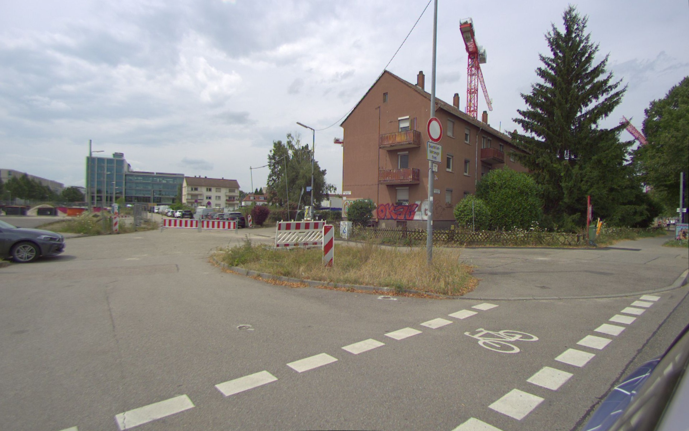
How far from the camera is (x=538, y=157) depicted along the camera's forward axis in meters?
31.0

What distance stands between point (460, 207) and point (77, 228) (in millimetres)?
26018

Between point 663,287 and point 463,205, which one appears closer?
point 663,287

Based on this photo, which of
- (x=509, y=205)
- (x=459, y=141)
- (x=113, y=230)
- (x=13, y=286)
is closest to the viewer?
(x=13, y=286)

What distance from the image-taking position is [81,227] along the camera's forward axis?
79.7 feet

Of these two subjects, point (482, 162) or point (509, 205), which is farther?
point (482, 162)

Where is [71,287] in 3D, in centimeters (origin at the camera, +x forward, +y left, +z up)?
(731, 551, -150)

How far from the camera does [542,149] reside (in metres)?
29.8

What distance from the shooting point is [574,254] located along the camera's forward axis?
12626mm

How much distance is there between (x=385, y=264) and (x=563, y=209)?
27512 millimetres

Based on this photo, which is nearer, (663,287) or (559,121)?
(663,287)

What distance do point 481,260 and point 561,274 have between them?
2452mm

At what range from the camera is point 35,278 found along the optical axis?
824cm

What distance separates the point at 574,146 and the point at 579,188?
422cm

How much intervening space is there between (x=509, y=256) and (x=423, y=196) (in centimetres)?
1590

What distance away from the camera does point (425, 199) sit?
89.9ft

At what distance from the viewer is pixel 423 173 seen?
27.5 meters

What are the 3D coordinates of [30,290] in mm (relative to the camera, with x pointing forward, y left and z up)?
(6900, 5990, -1474)

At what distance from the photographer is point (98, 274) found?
29.3 ft

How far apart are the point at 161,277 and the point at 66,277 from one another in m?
2.15

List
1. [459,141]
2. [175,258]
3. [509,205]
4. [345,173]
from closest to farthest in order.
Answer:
1. [175,258]
2. [509,205]
3. [459,141]
4. [345,173]

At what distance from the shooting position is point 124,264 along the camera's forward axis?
10385mm

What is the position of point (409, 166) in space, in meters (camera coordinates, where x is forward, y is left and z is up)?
(27.21, -5.37, 3.28)
